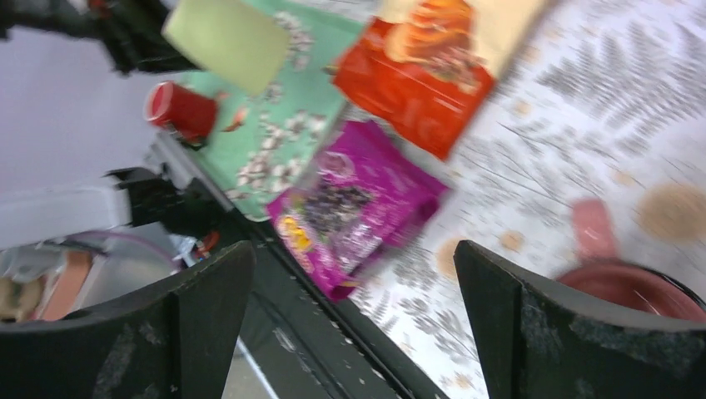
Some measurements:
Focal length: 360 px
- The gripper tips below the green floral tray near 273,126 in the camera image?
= yes
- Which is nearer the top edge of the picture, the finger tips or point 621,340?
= the finger tips
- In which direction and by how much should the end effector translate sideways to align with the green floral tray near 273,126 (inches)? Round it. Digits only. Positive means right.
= -5
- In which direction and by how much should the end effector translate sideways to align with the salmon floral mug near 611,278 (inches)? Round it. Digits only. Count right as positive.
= 5
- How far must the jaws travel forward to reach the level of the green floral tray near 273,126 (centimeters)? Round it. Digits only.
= 36
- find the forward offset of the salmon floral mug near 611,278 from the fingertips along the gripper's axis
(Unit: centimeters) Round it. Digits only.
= 1
